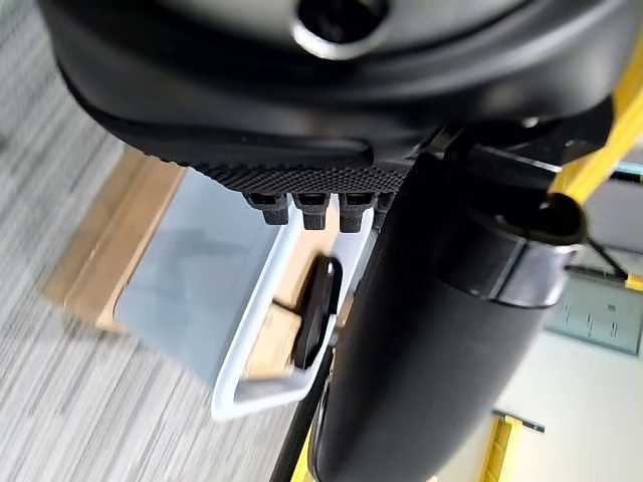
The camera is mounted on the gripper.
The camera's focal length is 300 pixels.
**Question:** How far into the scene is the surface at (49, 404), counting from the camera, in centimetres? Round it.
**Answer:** The depth is 66 centimetres.

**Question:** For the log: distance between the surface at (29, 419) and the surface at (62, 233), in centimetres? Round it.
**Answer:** ~41 centimetres

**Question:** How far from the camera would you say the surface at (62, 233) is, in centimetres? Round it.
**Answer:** 59 centimetres.

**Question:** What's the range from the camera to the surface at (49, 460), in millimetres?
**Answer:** That's 686 millimetres.

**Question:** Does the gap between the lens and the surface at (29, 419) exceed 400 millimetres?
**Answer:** Yes.

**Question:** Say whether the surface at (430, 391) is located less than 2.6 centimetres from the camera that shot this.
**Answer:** No.

